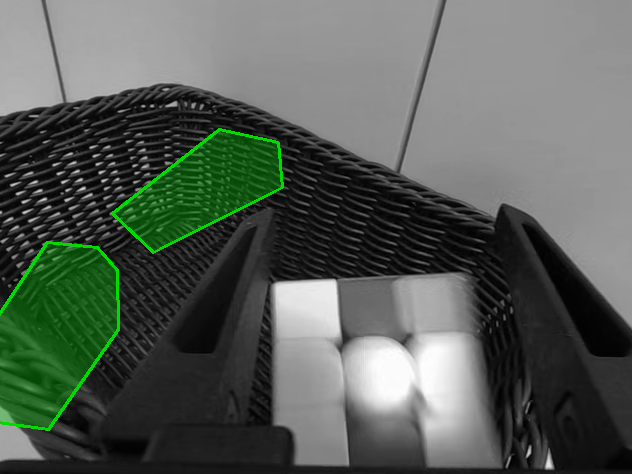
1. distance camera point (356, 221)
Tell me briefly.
It's 27.2cm away.
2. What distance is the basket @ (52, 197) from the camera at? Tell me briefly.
Roughly 26.6cm.
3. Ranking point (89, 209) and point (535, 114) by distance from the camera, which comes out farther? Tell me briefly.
Looks like point (89, 209).
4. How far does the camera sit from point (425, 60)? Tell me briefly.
Its depth is about 21.9cm.
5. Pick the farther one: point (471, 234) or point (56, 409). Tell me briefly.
I'd go with point (471, 234).
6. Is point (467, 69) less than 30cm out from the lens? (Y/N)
Y
